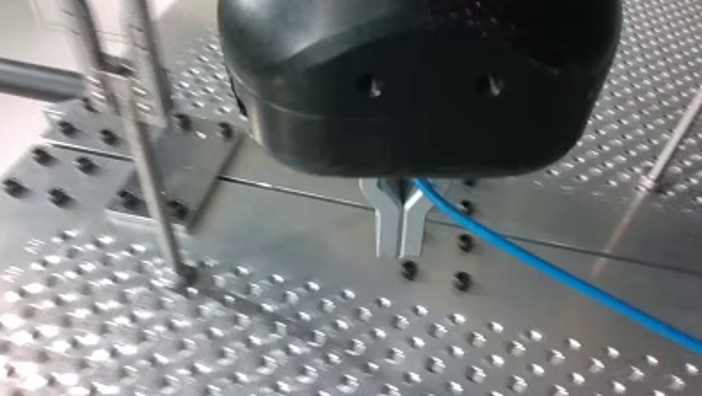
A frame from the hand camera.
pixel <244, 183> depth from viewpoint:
14 inches
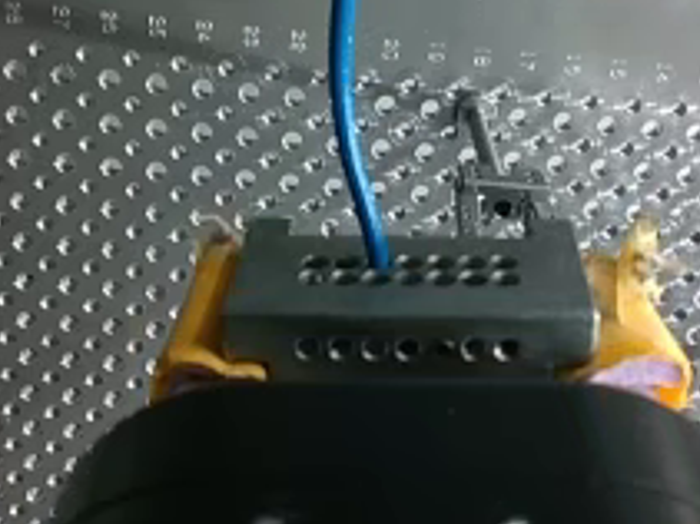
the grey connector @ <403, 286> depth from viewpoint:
5 inches
